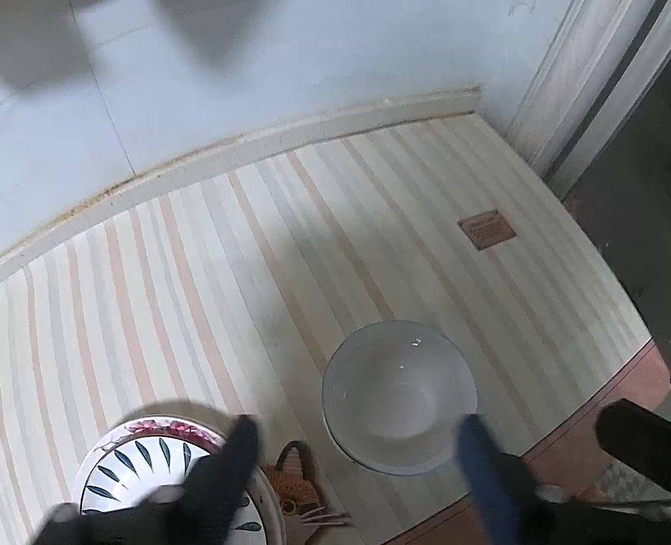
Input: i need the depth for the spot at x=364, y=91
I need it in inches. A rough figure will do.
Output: 20 in
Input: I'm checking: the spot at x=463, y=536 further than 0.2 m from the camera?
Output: Yes
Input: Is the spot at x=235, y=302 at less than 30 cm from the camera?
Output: No
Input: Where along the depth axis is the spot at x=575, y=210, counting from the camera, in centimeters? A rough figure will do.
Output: 60 cm
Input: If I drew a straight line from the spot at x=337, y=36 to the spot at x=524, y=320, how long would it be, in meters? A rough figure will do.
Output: 0.43 m
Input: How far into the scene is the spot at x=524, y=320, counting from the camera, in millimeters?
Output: 410 mm
